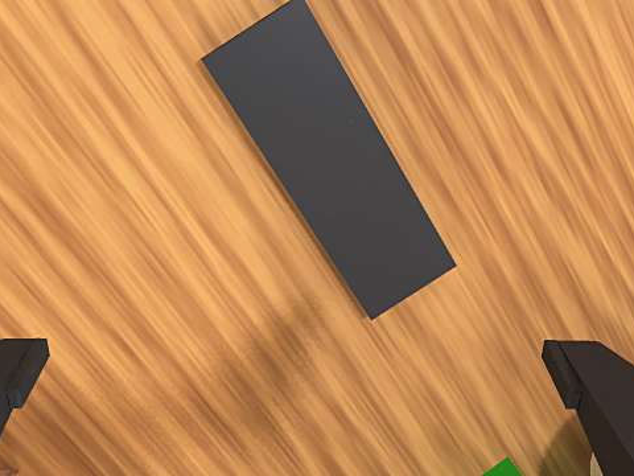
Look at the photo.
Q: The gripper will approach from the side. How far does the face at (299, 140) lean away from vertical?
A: roughly 90 degrees
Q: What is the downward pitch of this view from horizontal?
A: roughly 69 degrees
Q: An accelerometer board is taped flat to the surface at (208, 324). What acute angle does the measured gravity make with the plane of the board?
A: roughly 90 degrees
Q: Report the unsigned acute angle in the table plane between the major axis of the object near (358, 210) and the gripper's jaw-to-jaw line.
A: roughly 58 degrees
